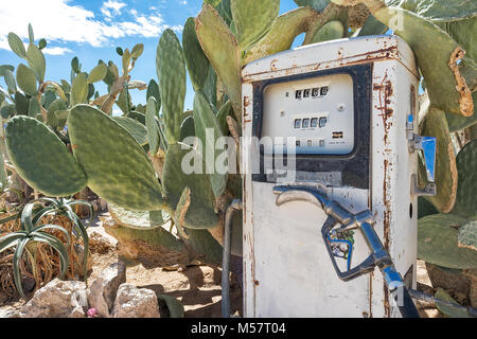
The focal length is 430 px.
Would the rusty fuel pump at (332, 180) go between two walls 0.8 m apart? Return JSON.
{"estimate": true}

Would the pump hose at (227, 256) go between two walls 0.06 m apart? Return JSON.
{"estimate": true}

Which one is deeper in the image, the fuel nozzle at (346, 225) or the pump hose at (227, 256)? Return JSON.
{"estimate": "pump hose"}

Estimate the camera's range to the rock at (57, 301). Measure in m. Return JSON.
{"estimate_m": 1.72}

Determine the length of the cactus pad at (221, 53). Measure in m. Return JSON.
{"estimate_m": 0.46}

